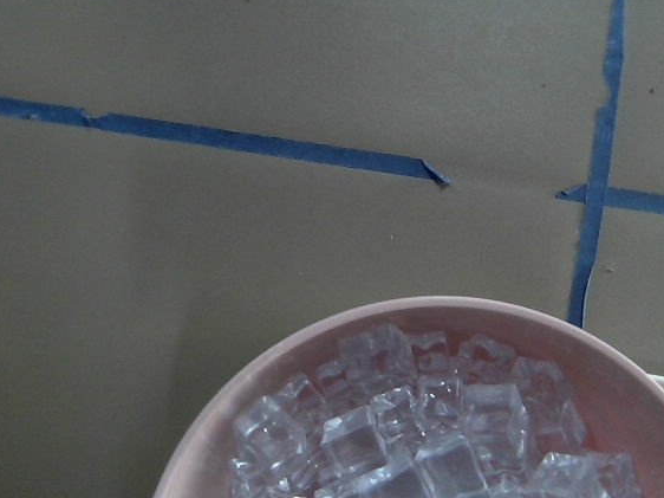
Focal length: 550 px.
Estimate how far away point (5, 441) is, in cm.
27.9
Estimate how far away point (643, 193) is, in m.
0.28
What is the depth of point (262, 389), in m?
0.21
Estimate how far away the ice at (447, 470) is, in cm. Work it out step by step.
Actual size ≈ 2.2 cm
Edges: (423, 481), (476, 459)
Size in the image = √((476 − 423)² + (481 − 459)²) = 57 px
Distance from the camera = focal length × actual size ÷ size in the image = 550 × 2.2 ÷ 57 = 21.2 cm
